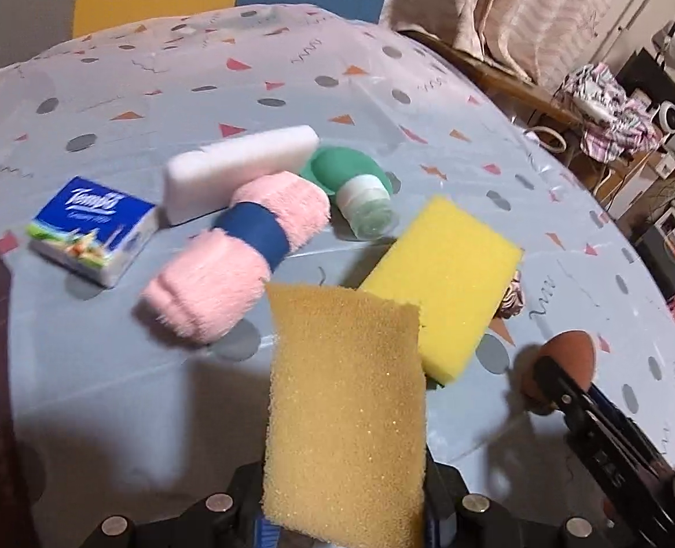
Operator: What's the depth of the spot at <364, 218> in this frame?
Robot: 24.4 centimeters
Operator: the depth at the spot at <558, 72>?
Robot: 118.1 centimeters
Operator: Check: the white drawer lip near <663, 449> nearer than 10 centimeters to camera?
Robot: There isn't a white drawer lip in this view.
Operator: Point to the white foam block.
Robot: <238, 166>
